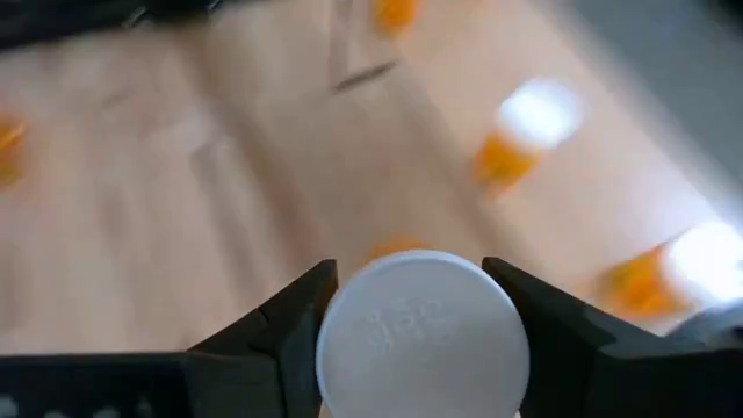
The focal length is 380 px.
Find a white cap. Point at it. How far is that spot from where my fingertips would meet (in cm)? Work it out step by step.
Where the fingertips would meet: pixel (415, 272), depth ≈ 10.9 cm
White cap: pixel (424, 347), depth ≈ 7.3 cm
Forward = object depth − fingertip depth = 7.3 − 10.9 = -3.6 cm
Right of the fingertips ≈ -0.2 cm
Down from the fingertips ≈ 0.9 cm
Total distance = √(forward² + right² + down²) = √((-3.6)² + (-0.2)² + 0.9²) = 3.7 cm
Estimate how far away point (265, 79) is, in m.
0.485
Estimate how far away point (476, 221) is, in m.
0.432
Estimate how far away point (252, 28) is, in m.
0.516
